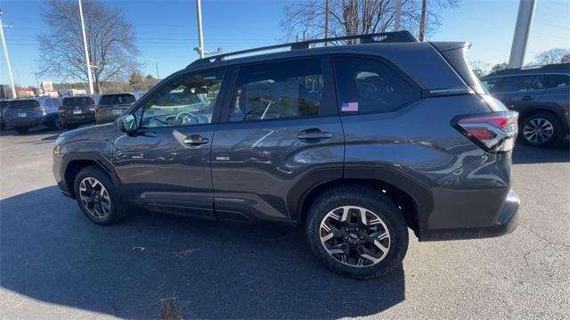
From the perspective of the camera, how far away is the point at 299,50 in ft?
8.90

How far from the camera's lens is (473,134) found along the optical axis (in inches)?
84.7

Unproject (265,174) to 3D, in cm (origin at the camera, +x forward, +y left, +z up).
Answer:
(269, 17, -12)

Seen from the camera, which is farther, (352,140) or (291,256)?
(291,256)

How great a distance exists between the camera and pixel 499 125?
214cm

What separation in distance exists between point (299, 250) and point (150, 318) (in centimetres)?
142

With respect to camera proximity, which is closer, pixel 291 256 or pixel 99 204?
pixel 291 256

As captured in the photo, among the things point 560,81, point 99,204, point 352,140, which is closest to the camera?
point 352,140

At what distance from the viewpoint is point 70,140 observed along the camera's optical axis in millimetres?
3736

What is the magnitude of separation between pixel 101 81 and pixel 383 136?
134ft

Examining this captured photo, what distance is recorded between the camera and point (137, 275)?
2.74 metres

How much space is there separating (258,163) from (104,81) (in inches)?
1573

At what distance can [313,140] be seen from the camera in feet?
8.07

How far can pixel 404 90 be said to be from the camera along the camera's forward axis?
233 centimetres

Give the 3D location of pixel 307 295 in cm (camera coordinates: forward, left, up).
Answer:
(243, -18, -106)

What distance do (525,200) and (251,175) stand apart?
12.5 feet

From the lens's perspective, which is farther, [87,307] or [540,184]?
[540,184]

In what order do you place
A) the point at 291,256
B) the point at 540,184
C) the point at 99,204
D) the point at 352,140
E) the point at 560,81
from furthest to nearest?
the point at 560,81, the point at 540,184, the point at 99,204, the point at 291,256, the point at 352,140

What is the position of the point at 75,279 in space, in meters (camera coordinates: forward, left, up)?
(2.72, 1.85, -1.05)

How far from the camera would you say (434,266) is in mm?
2748

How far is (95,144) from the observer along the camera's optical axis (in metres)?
3.53

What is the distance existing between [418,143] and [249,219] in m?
1.62

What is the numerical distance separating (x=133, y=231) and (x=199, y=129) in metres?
1.64
